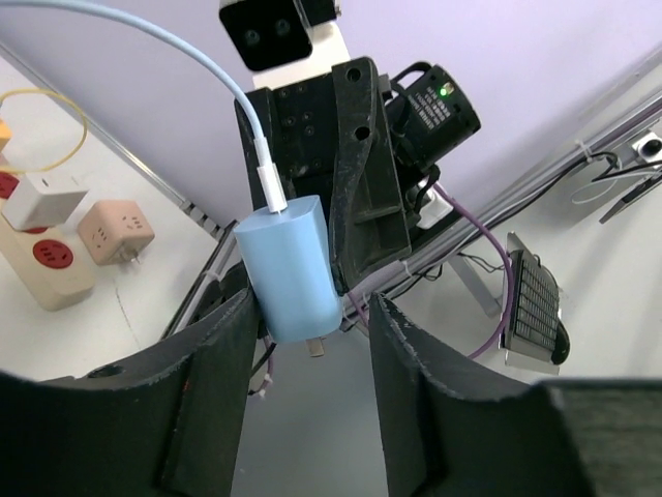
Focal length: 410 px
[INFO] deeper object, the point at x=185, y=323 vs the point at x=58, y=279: The point at x=185, y=323.
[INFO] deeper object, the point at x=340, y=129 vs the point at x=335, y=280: The point at x=340, y=129.
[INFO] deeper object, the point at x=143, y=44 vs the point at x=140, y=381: The point at x=143, y=44.
